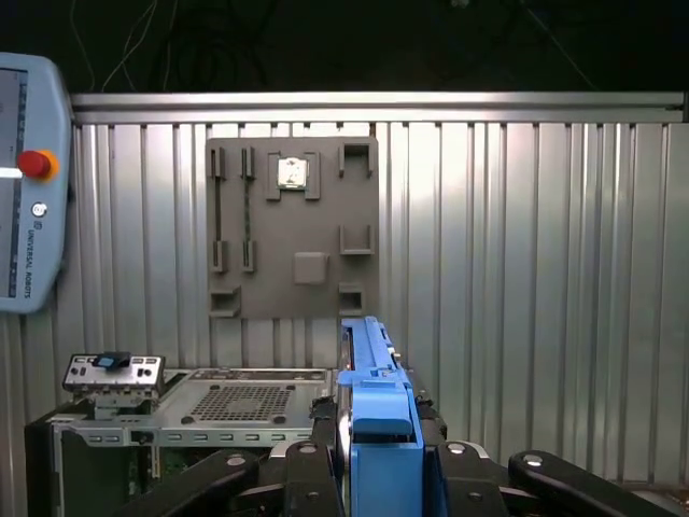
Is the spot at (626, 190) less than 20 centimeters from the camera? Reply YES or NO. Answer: NO
